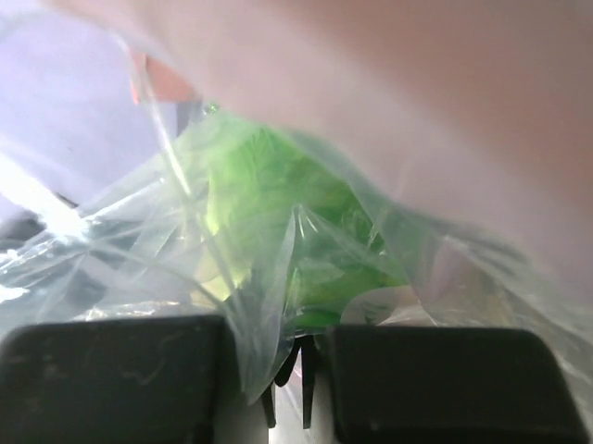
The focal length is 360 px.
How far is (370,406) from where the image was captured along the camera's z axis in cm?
3.3

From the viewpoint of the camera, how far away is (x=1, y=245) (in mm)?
255

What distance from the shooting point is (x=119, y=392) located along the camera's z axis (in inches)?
1.33

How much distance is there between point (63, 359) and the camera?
0.036 meters

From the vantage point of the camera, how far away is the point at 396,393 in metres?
0.033

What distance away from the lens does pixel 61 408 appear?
3.3 cm

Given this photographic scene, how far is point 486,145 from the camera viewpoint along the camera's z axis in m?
0.151

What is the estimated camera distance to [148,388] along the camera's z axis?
0.034m
